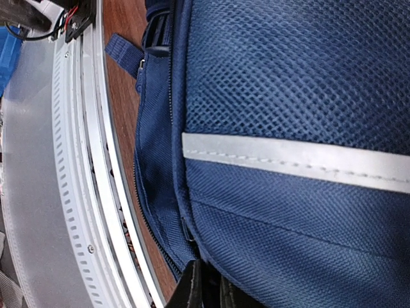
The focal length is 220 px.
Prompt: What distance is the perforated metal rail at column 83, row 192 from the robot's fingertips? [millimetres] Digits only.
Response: 192

